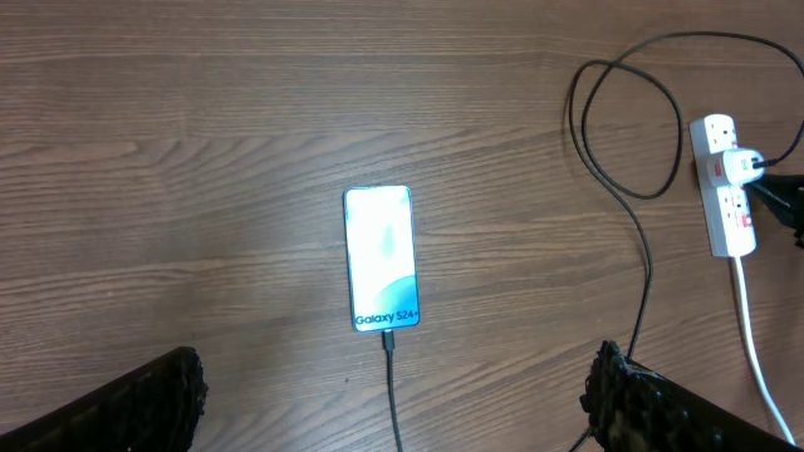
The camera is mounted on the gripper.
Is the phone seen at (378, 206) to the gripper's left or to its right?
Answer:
left
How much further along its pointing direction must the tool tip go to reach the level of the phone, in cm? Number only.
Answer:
34.8
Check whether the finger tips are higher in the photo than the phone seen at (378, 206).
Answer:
no
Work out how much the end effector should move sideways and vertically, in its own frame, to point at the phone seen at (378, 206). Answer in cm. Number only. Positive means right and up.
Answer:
[-2.7, -10.8]
